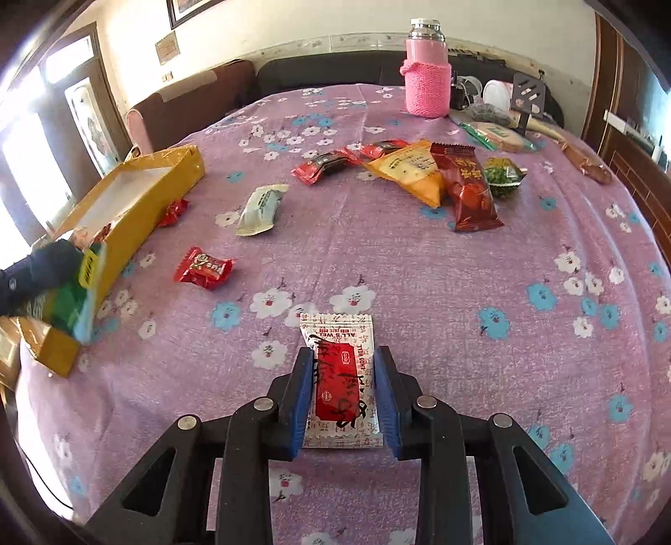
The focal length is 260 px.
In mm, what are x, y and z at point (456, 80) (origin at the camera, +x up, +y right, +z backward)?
(400, 220, -338)

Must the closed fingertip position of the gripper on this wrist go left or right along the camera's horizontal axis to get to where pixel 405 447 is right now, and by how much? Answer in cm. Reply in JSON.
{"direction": "right", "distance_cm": 1.7}

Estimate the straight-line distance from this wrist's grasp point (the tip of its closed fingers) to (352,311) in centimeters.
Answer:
3.0

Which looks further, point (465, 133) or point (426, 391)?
point (465, 133)

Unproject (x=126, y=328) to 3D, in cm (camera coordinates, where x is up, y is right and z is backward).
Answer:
(-3.2, -17.2, -15.0)

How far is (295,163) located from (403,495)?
0.987ft

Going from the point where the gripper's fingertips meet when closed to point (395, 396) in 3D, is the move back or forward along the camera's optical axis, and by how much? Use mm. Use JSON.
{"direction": "back", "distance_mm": 47}

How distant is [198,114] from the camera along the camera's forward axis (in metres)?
1.064

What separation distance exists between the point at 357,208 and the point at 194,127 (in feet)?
4.925

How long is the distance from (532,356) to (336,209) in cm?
17.8

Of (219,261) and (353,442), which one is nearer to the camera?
(353,442)

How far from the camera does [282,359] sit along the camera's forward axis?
133 millimetres

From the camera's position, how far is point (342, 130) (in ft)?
0.997

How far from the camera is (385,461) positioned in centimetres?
9.7

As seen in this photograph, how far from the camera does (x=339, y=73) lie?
1.080 meters

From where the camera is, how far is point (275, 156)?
278 mm

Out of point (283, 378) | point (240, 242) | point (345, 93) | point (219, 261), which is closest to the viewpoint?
point (283, 378)

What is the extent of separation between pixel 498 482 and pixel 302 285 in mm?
145

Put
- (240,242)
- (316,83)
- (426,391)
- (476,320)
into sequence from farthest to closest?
(316,83) > (240,242) > (476,320) > (426,391)

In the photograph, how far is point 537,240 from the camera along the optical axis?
16.7cm

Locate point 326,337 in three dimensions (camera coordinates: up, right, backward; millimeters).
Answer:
(-23, -7, -121)

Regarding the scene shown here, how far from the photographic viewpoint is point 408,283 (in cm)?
15.6

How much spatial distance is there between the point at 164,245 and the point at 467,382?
0.882 ft

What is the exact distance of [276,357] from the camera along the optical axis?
134 millimetres

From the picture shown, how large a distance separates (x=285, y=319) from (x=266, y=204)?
0.099 metres

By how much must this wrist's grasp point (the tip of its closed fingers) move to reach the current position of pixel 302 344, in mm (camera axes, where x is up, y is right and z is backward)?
(6, -23, -9)

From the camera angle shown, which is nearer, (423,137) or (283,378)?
(283,378)
